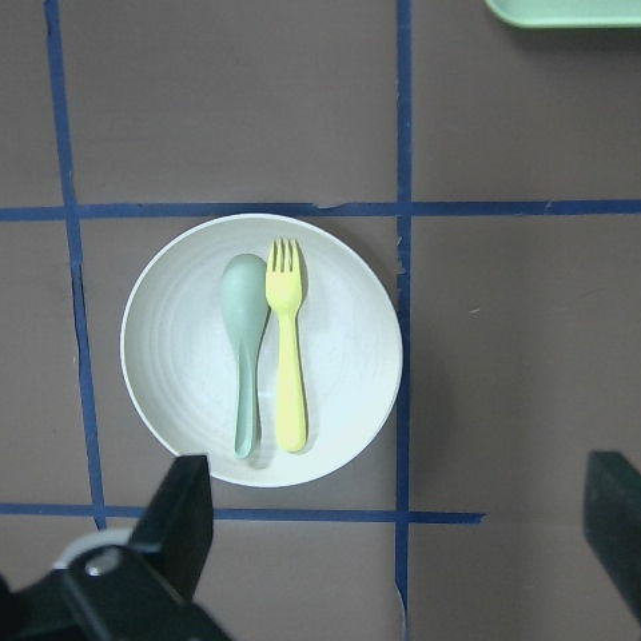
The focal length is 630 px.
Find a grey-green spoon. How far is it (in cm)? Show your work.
Pixel: (243, 297)
Endpoints: (240, 255), (256, 431)
Apparent size = √((256 - 240)² + (431 - 255)²) = 177 px
Actual size ≈ 13.1 cm
Distance from the camera = focal length · actual size / apparent size = 630 · 13.1 / 177 = 46.6 cm
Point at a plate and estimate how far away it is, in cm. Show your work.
Pixel: (178, 370)
Endpoints: (136, 280), (386, 417)
Apparent size = √((386 - 136)² + (417 - 280)²) = 285 px
Actual size ≈ 19.8 cm
Distance from the camera = focal length · actual size / apparent size = 630 · 19.8 / 285 = 43.8 cm
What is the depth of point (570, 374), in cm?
45.5
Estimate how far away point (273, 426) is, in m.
0.47
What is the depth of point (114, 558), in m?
0.10
